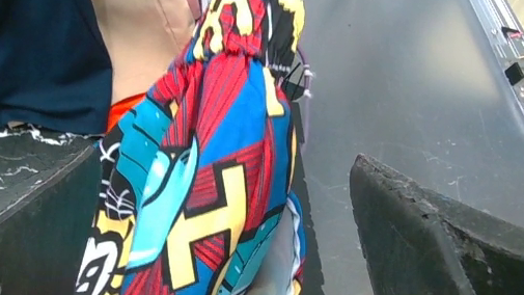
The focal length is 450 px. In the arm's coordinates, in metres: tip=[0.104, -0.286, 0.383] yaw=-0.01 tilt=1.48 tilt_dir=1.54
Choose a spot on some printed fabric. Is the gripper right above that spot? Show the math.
Printed fabric: at (189, 282)
Spot straight below the gripper: (221, 160)
Error right in the image ≈ -0.009 m
Error up in the image ≈ -0.038 m
Image right, in the arm's axes = (cos(yaw), sin(yaw)) = (cos(-0.01), sin(-0.01)) = (1.000, -0.010)
Image up, in the arm's axes = (-sin(yaw), cos(yaw)) = (0.010, 1.000)
Move = error right × image right + error up × image up = -0.009 × (1.000, -0.010) + (-0.038) × (0.010, 1.000) = (-0.009, -0.038) m
New position = tip + move = (0.104, -0.286) + (-0.009, -0.038) = (0.095, -0.324) m
Distance to move = √((-0.009)² + (-0.038)²) = 0.039 m
Lined up (within 0.02 m)? 0.039 ≥ 0.02, so no
